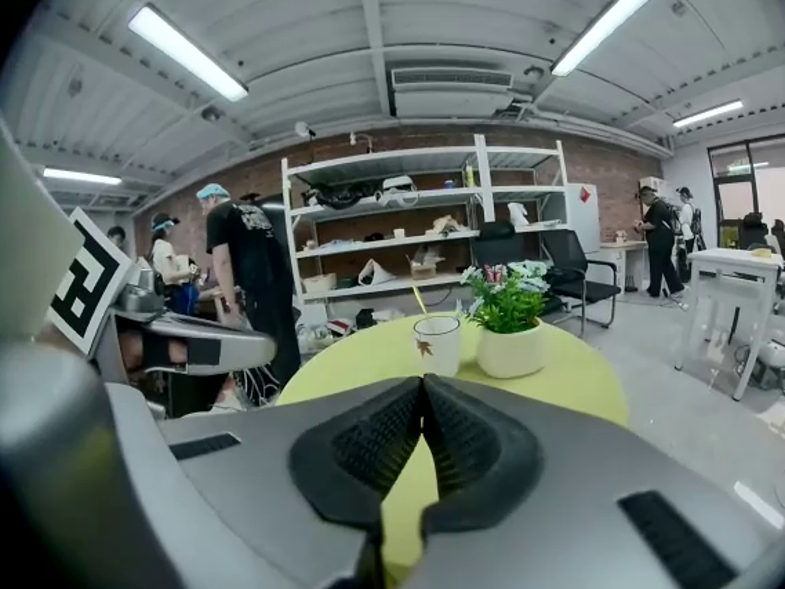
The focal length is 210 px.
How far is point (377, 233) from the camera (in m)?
2.104
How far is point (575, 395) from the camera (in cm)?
26.4
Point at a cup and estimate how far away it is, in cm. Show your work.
Pixel: (435, 344)
Opposite edges: (415, 344), (461, 344)
Size in pixels = 461 - 415 = 46 px
Physical size: about 8.0 cm
Distance from the camera = focal length * physical size / size in pixels = 210 * 8.0 / 46 = 36.5 cm
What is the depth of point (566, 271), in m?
1.642
